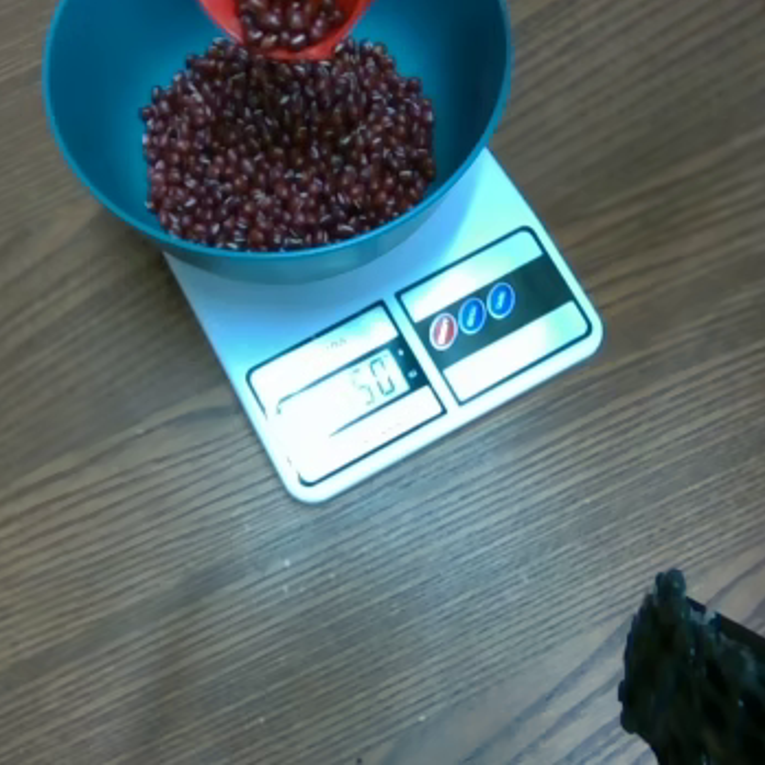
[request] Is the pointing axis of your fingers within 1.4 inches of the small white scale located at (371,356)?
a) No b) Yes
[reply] a) No
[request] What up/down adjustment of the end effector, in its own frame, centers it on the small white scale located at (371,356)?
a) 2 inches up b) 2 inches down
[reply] b) 2 inches down
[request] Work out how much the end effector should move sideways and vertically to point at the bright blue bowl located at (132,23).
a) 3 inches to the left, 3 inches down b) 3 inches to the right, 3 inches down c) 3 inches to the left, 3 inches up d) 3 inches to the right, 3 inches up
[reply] c) 3 inches to the left, 3 inches up
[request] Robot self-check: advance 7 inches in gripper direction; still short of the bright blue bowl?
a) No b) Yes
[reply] b) Yes
